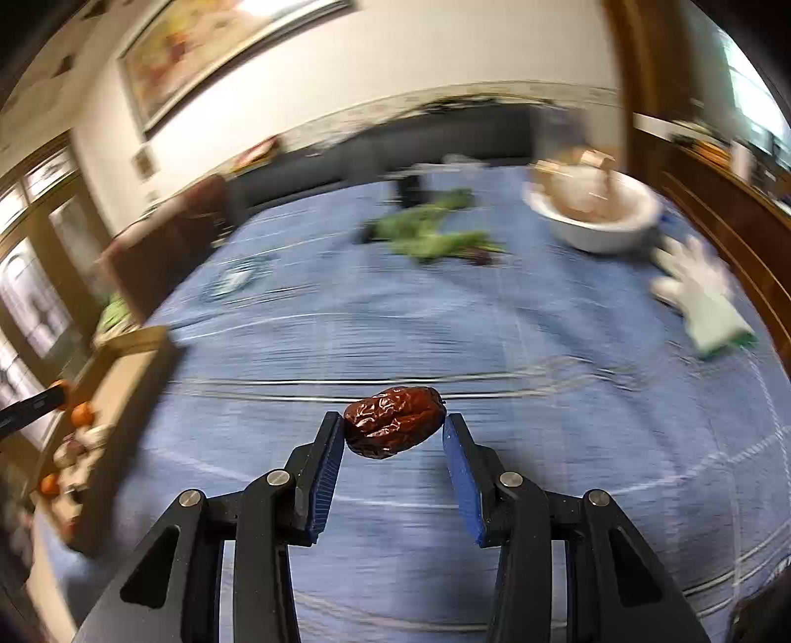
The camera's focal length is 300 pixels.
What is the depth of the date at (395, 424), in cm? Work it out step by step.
Physical size ≈ 2.6 cm
Edge pixels: (382, 391), (406, 450)
Size in the image = sqrt((406 - 382)^2 + (450 - 391)^2) = 64 px
Distance = focal length * physical size / size in the image = 300 * 2.6 / 64 = 12.2 cm
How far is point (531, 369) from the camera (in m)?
0.187
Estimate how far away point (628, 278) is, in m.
0.211
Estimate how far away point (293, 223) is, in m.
0.553
